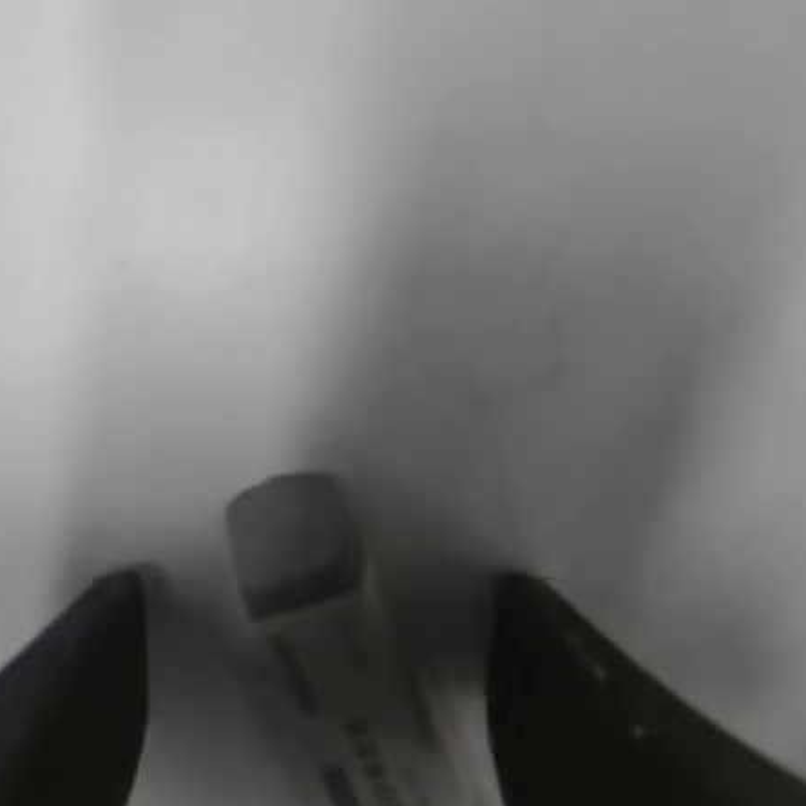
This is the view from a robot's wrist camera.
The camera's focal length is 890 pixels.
Question: gap between jaw tips and the eraser at (323, 634)? Reply in plain English.
Answer: Approximately 0.5 cm.

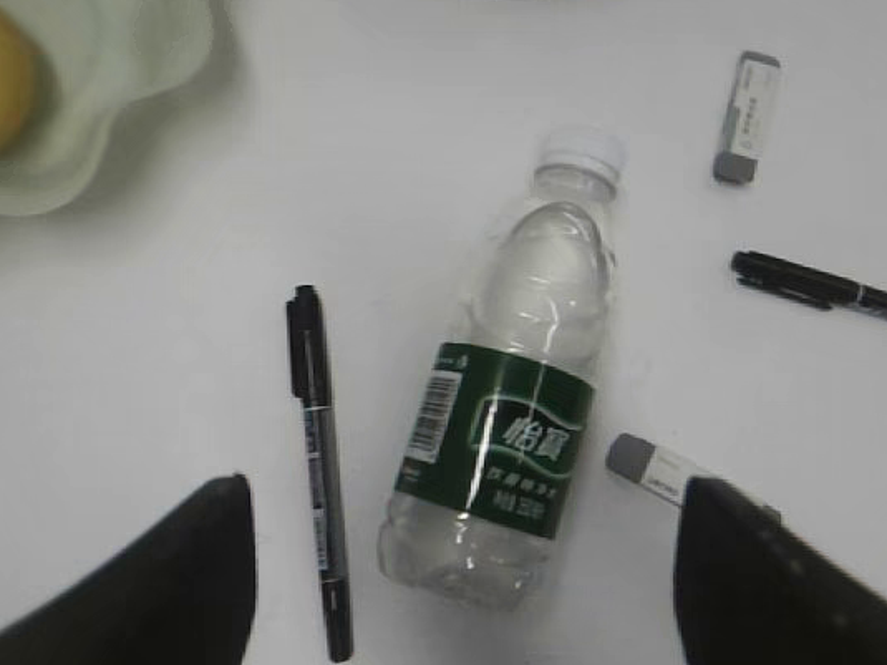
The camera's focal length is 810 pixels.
Question: gap between jaw tips and the bottle? Reply in plain English.
Answer: Approximately 14.5 cm.

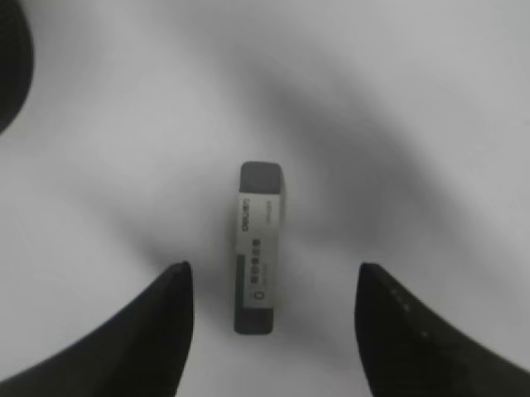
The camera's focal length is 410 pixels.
Question: gap between jaw tips and the eraser at (259, 249)? Reply in plain English.
Answer: Approximately 3.8 cm.

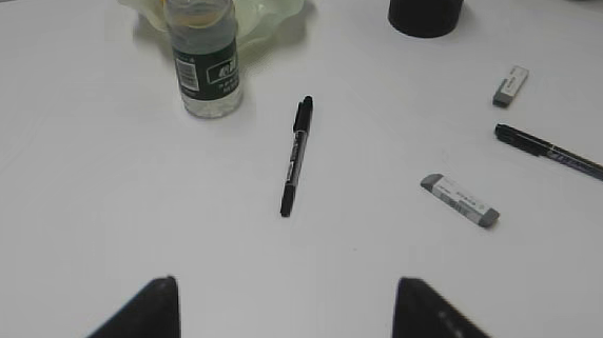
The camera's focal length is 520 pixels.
Question: gap between jaw tips and the bottle? Reply in plain English.
Answer: Approximately 35.5 cm.

